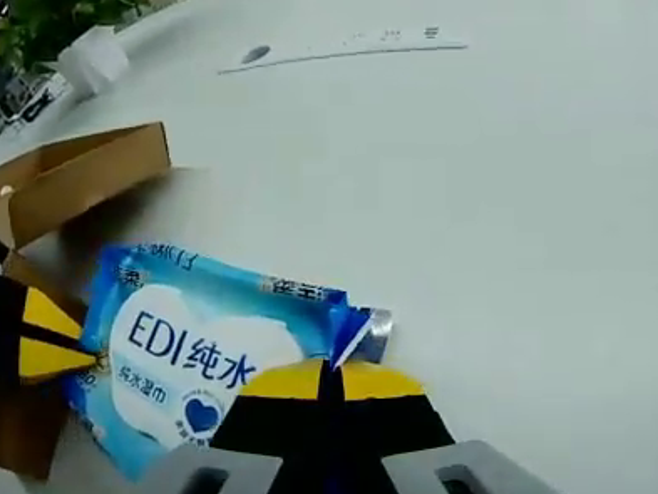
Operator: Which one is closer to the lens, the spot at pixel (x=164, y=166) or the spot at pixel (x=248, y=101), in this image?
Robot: The spot at pixel (x=164, y=166).
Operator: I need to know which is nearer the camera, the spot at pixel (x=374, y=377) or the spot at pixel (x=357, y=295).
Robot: The spot at pixel (x=374, y=377).
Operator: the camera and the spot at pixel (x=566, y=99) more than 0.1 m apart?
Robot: Yes.
